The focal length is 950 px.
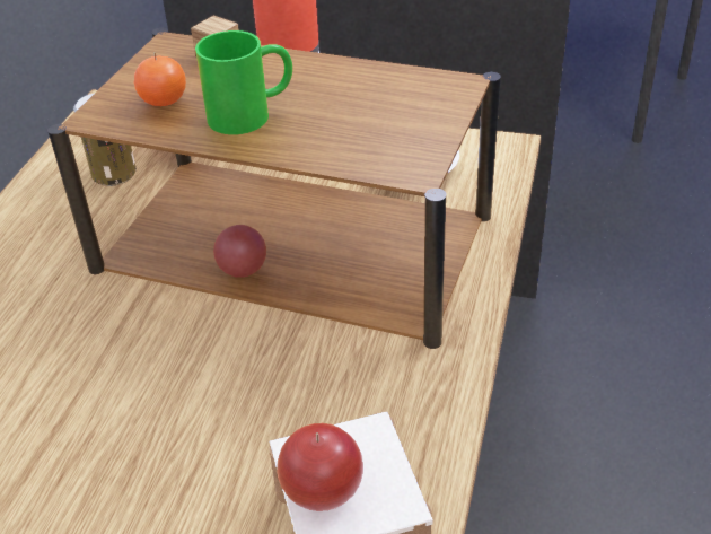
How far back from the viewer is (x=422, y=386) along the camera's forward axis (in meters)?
1.07

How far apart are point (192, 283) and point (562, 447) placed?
89.0 cm

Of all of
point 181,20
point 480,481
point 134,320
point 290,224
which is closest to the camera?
point 134,320

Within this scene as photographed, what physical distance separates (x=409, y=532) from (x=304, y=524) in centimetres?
9.5

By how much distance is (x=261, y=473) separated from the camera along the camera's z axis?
990mm

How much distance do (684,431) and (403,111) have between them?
102.7 cm

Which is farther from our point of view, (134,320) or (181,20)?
(181,20)

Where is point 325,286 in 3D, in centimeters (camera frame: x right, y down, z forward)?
(-3.8, 2.4, 120.0)

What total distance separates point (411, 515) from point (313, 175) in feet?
1.23

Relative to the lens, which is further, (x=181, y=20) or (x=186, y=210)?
(x=181, y=20)

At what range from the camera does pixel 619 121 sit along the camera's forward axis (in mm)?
2633

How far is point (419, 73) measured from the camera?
3.851ft

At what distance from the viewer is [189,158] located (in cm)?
141.5

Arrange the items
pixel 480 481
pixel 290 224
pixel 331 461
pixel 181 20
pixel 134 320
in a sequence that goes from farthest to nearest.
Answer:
pixel 181 20 > pixel 480 481 > pixel 290 224 > pixel 134 320 > pixel 331 461

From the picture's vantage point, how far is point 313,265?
1231mm

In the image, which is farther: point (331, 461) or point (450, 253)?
point (450, 253)

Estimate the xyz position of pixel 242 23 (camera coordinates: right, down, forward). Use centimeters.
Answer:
(-21.9, -47.0, 183.8)

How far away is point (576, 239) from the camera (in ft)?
7.39

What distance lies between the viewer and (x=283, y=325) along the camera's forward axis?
1156 millimetres

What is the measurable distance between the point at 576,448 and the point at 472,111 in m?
0.90

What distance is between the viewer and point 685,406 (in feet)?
6.08

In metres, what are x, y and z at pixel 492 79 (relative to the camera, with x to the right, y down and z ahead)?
(0.166, -0.227, 1.157)

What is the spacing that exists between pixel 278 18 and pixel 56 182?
0.41m
